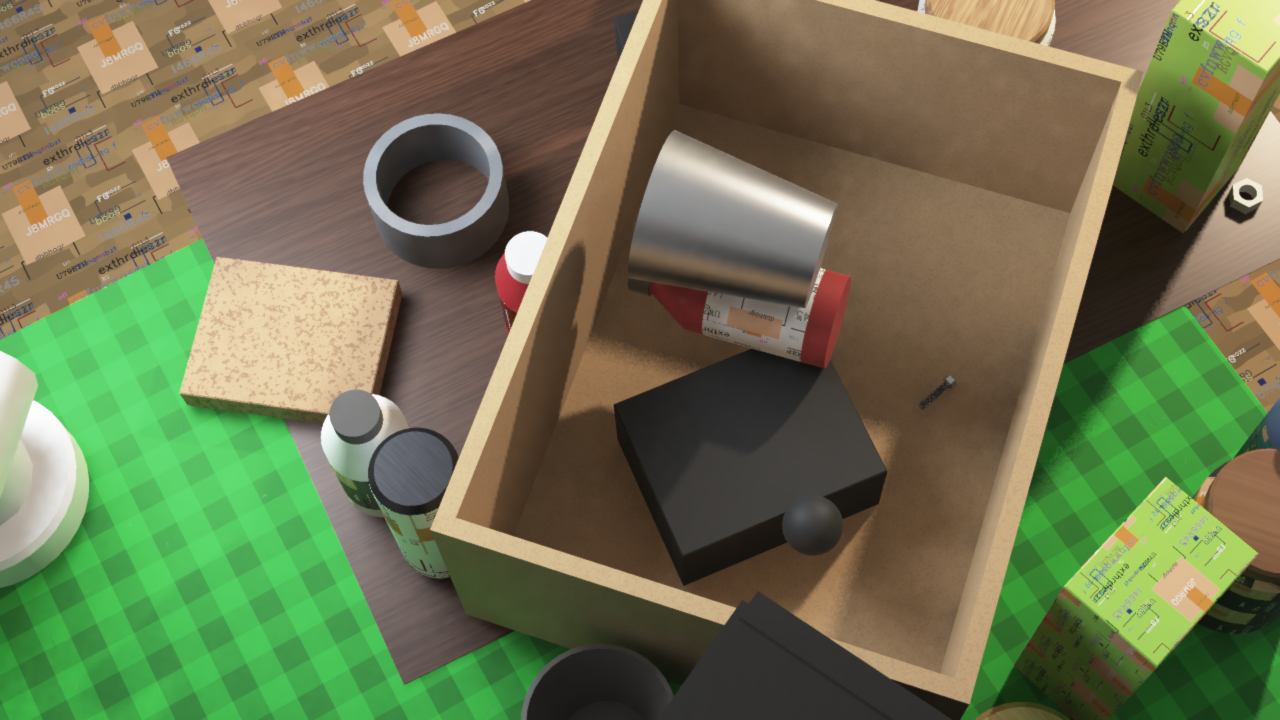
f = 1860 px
distance camera to the point at (212, 2):
213.2cm.
depth to the box seen at (1200, 105):
113.2cm.
range to the can seen at (413, 492):
105.3cm.
the point at (1063, 570) depth value:
116.3cm.
real distance the point at (1063, 570) to the box seen at (1200, 105):
29.8cm.
Distance (the point at (562, 211), the can seen at (413, 492)):
18.4cm.
the point at (493, 587) distance to camera:
107.6cm.
the point at (1053, 159) depth:
120.4cm.
